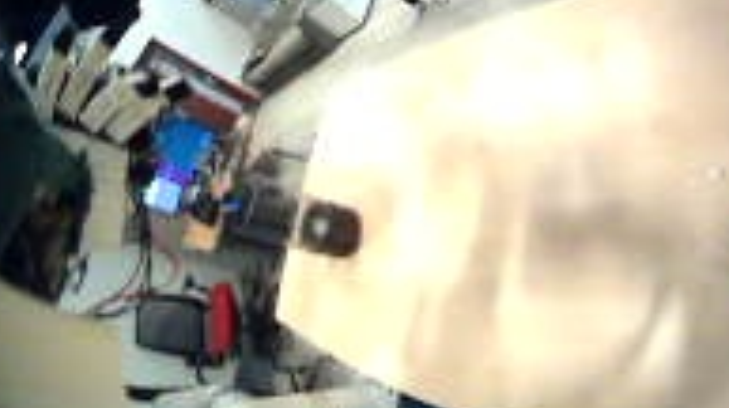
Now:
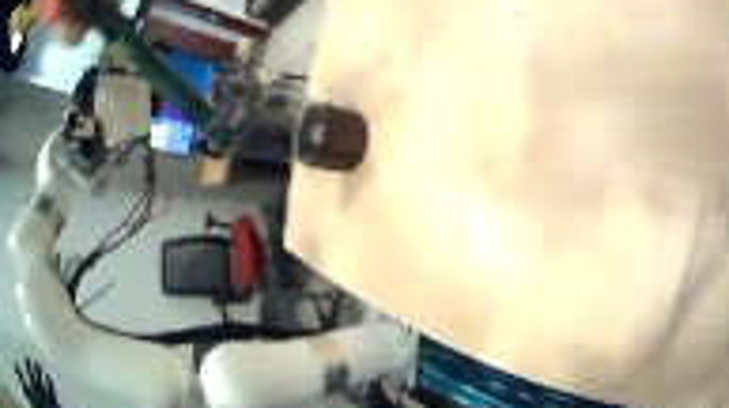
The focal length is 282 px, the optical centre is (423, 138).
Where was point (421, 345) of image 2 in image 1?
[401, 404]
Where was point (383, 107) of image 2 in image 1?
[375, 204]
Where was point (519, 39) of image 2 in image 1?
[481, 166]
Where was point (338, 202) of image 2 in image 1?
[332, 283]
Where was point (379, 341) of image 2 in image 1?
[365, 400]
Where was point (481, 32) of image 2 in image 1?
[454, 156]
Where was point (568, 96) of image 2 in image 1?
[514, 212]
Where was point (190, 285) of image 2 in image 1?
[163, 343]
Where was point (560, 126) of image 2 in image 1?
[508, 234]
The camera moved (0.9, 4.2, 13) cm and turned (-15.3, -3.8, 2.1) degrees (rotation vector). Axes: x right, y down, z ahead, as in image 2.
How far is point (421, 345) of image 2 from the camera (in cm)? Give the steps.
Match in image 1: (401, 404)
Lens distortion: too large to triangulate
Depth by eye ≈ 40.2 cm
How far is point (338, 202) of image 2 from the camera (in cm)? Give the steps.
Match in image 1: (332, 283)
Lens distortion: too large to triangulate
Depth by eye ≈ 53.6 cm
